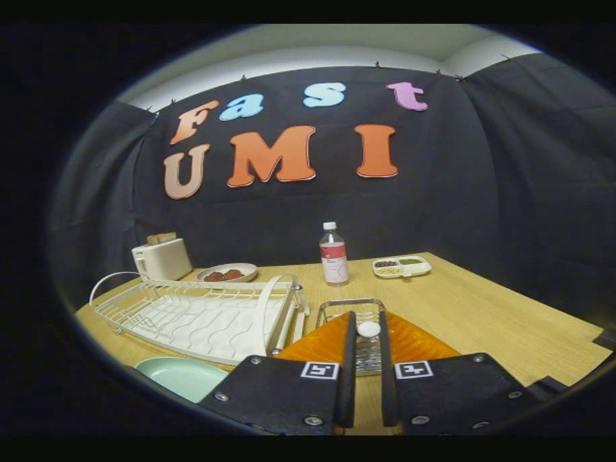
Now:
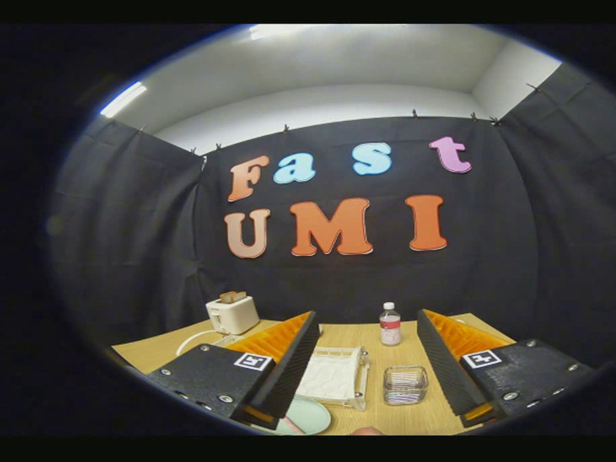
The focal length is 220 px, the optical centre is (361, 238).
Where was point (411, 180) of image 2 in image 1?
[363, 113]
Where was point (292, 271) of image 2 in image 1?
[228, 205]
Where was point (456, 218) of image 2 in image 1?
[410, 151]
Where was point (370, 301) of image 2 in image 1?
[313, 234]
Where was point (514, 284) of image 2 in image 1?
[473, 226]
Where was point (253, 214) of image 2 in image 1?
[192, 151]
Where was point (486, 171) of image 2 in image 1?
[444, 113]
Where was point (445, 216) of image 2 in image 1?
[397, 145]
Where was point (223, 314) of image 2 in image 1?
[147, 258]
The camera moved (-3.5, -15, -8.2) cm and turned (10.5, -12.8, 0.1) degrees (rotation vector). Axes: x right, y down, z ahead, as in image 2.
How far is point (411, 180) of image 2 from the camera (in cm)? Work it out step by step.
Same point in image 1: (363, 113)
Lens distortion: too large to triangulate
Depth by eye ≈ 87.6 cm
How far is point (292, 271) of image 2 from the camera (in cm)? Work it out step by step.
Same point in image 1: (228, 205)
Lens distortion: too large to triangulate
Depth by eye ≈ 88.9 cm
